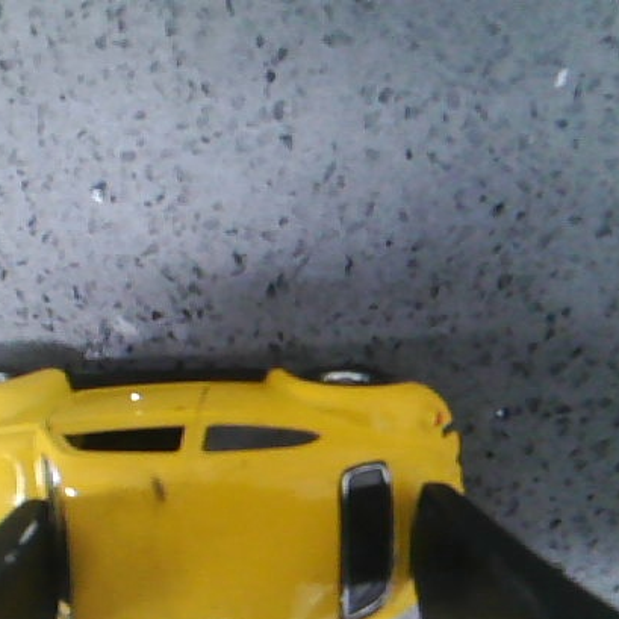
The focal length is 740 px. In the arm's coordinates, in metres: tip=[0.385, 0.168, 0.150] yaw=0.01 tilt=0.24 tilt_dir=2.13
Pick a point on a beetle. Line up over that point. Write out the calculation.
Beetle: at (180, 515)
Going straight down, the gripper lands at: (249, 550)
Offset right in the picture ~ -0.010 m
Offset up in the picture ~ 0.008 m
Picture right, in the arm's axes = (cos(yaw), sin(yaw)) = (cos(0.01), sin(0.01)) = (1.000, 0.010)
Picture up, in the arm's axes = (-sin(yaw), cos(yaw)) = (-0.010, 1.000)
Move = offset right * picture right + offset up * picture up = -0.010 * (1.000, 0.010) + 0.008 * (-0.010, 1.000) = (-0.010, 0.008) m
Goal = tip + move = (0.385, 0.168) + (-0.010, 0.008) = (0.375, 0.176) m
Length of the move = sqrt((-0.010)**2 + 0.008**2) = 0.013 m
Lined up before the move (within 0.02 m)? 0.013 < 0.02, so yes
